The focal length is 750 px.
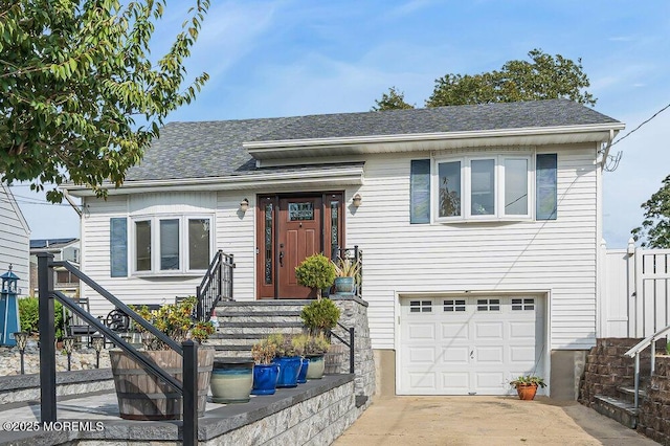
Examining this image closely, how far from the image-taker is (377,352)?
1498 cm

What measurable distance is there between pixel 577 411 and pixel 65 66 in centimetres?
956

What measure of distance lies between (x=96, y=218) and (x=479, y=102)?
16.7 metres

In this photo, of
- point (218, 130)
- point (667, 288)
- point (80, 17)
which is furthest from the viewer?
point (218, 130)

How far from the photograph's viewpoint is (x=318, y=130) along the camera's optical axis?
15961mm

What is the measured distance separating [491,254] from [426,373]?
2.71 m

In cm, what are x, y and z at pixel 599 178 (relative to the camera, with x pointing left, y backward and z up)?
(-503, -1427, 85)

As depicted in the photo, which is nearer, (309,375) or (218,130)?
(309,375)

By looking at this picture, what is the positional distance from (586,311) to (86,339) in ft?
31.6

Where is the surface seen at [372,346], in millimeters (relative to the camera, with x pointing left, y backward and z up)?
(-742, -14984, -2455)

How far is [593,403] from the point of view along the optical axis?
1300cm

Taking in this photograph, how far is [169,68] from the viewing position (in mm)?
10422

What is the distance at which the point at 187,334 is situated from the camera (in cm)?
630

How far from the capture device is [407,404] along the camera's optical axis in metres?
13.5

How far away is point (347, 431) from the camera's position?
1053cm

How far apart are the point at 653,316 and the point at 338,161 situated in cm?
669

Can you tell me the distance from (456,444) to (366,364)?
4443mm

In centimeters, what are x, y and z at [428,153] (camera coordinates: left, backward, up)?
(-186, -1490, 138)

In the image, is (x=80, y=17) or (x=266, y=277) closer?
(x=80, y=17)

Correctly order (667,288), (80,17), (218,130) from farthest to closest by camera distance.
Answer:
(218,130) > (667,288) > (80,17)

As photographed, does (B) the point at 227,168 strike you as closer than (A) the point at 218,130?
Yes

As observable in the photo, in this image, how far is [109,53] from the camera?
9180 millimetres

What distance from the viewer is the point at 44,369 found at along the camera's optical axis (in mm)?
5121
